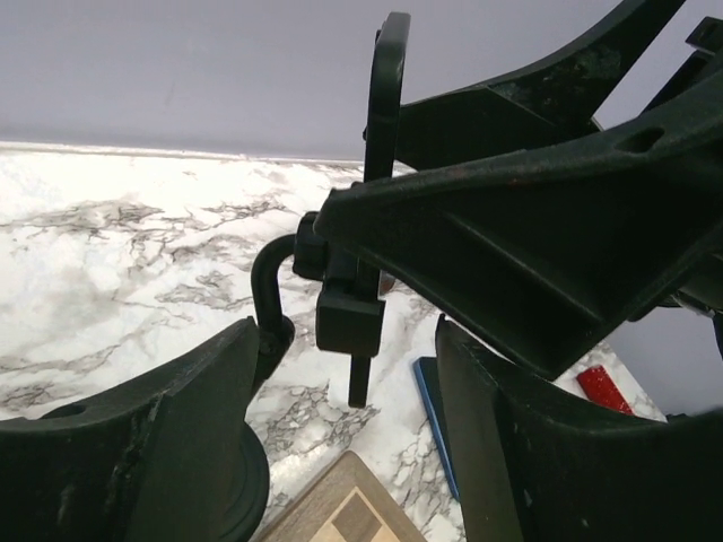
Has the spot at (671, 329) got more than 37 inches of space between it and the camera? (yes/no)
No

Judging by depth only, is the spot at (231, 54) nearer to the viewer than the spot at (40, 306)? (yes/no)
No

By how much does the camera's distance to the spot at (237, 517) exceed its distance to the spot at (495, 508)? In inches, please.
7.8 inches

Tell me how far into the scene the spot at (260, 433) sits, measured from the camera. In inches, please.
13.4 inches

